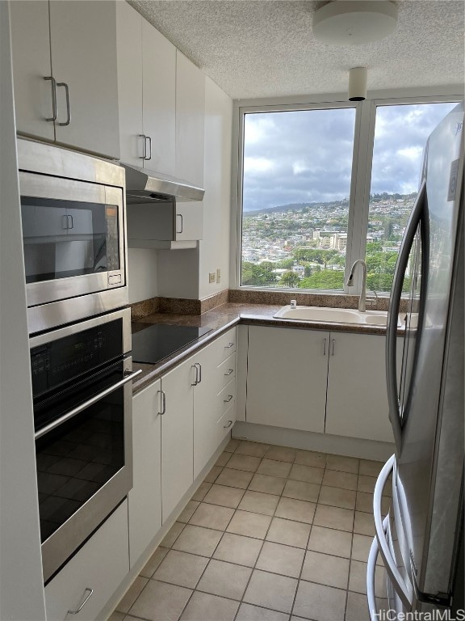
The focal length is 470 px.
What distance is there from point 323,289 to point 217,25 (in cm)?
201

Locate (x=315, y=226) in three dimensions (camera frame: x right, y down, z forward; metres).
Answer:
(0.64, -0.65, 3.59)

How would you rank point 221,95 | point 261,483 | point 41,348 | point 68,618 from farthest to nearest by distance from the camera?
point 221,95
point 261,483
point 68,618
point 41,348

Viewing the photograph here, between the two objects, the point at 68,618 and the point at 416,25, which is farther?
the point at 416,25

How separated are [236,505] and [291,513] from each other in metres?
0.30

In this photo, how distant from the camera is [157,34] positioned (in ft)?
7.45

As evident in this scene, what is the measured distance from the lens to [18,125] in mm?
1146

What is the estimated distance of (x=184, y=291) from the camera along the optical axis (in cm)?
319

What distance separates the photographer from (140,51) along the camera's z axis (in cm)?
215

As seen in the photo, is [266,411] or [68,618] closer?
[68,618]

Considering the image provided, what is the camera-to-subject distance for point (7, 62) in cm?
60

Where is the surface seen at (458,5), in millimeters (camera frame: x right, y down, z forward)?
(940, -1270, 1945)

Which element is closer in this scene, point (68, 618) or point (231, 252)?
point (68, 618)

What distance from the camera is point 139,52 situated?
2.14 meters

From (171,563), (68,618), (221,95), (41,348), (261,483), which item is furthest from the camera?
(221,95)

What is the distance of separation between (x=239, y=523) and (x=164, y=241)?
1543 mm

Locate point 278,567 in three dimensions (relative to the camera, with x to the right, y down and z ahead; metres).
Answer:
(0.21, 1.14, 2.08)

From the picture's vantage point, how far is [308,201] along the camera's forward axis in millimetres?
3578

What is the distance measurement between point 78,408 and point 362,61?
242 cm

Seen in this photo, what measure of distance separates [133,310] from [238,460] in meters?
1.18

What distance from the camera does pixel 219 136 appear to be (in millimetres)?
3334

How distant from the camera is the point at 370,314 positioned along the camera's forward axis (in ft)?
11.0

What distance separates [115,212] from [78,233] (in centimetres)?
22
